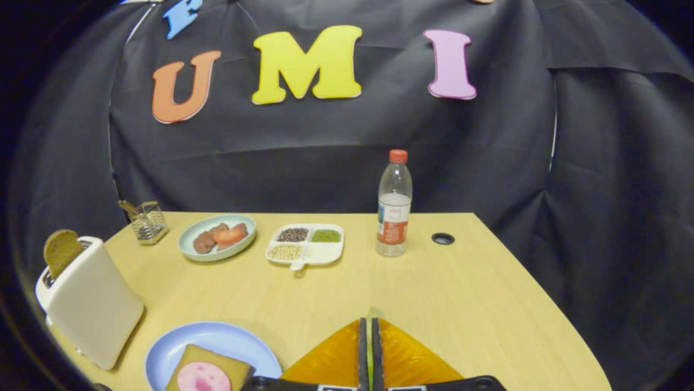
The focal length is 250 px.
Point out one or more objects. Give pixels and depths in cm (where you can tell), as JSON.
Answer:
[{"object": "pale wooden table", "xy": [493, 300], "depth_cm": 32.1}, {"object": "red cap", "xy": [399, 156], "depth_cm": 42.5}, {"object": "white toaster", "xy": [93, 304]}, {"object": "white divided tray", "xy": [334, 253], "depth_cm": 47.9}, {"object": "round light-blue plate", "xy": [220, 334], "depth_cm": 25.3}]

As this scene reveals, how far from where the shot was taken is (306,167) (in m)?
0.784

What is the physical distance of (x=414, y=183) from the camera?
2.639ft

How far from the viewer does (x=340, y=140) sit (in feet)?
2.494

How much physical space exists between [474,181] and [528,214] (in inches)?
11.22

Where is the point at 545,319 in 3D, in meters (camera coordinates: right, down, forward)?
(0.314, 0.226, 0.244)

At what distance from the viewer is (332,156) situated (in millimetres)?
775

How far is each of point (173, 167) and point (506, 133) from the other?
120.8 cm

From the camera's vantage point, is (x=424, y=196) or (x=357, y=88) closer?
(x=357, y=88)

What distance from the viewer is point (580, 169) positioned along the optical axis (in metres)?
0.523

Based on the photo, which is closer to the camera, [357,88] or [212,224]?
[212,224]

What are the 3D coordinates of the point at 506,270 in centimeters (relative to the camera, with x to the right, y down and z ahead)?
(31.5, 16.9, 39.2)

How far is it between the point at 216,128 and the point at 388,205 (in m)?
0.670

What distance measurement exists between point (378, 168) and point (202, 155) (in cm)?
62.3

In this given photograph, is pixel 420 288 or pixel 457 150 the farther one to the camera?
pixel 457 150

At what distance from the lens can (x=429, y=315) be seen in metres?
0.314

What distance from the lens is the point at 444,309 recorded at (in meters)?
0.322

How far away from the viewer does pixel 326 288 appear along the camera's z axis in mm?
398
